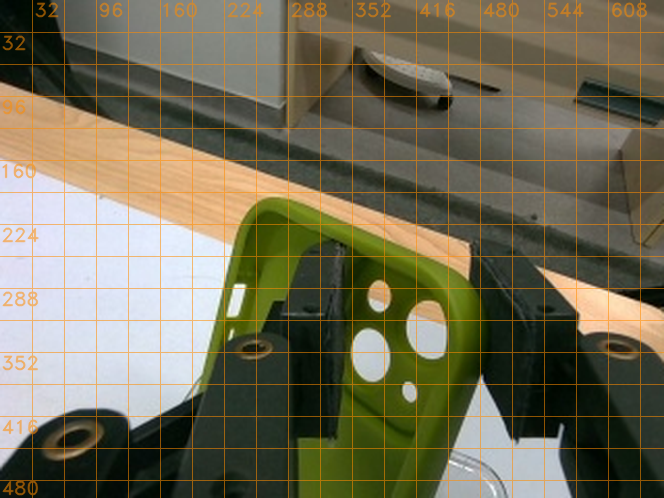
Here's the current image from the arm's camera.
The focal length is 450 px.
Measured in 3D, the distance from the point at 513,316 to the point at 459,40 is 1.22 m.
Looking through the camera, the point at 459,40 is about 1.13 m away.
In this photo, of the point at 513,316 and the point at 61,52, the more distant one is the point at 61,52.
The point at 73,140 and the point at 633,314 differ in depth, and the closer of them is the point at 633,314.
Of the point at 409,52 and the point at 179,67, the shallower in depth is the point at 409,52.
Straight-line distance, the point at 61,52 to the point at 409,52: 0.99 m.
